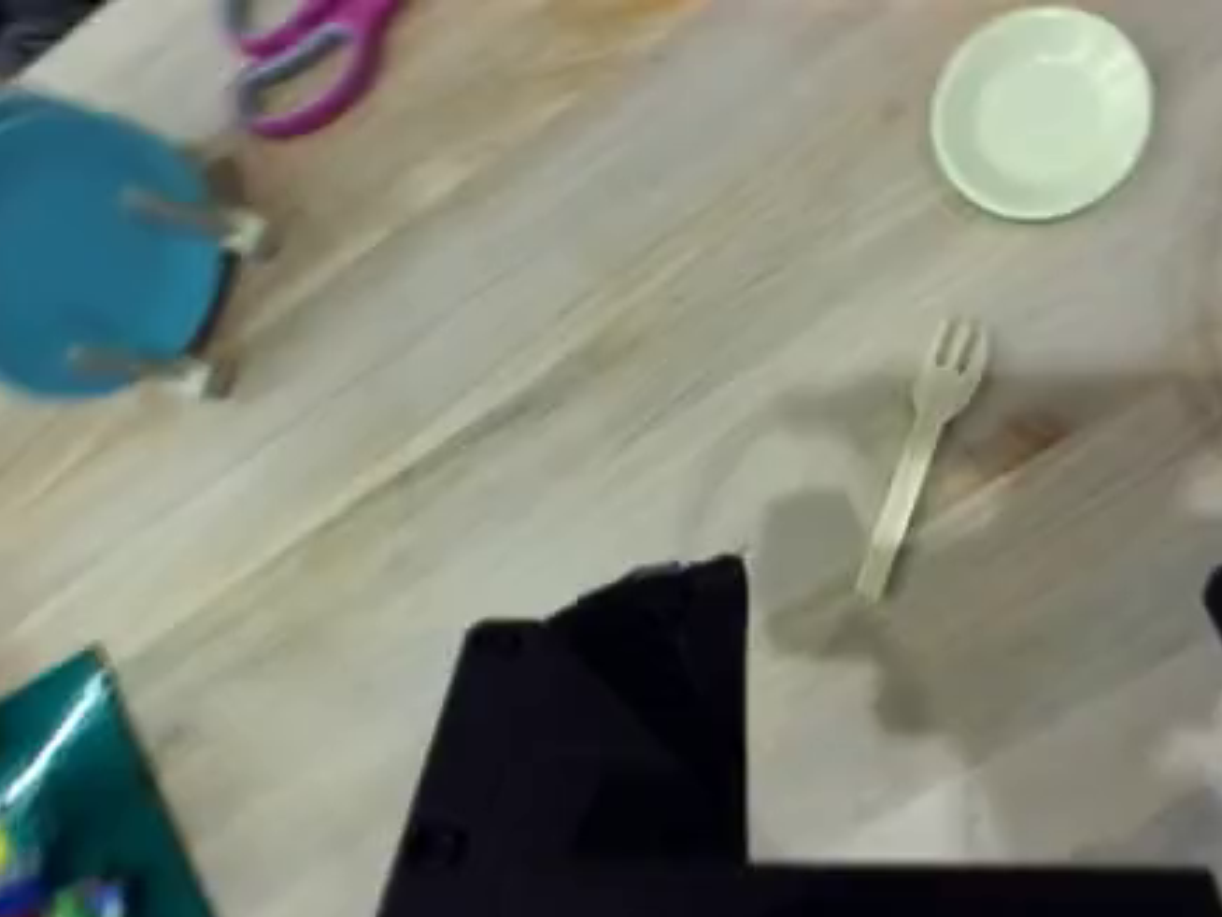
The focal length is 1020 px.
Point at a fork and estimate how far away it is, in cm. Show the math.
Pixel: (954, 368)
Endpoints: (858, 577), (973, 324)
Size in the image = √((973 − 858)² + (577 − 324)²) = 278 px
Physical size ≈ 10.9 cm
Depth = focal length × physical size / size in the image = 1020 × 10.9 / 278 = 40.0 cm
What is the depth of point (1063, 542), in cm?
39.2
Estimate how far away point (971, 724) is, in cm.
40.1
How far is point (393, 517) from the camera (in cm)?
45.3
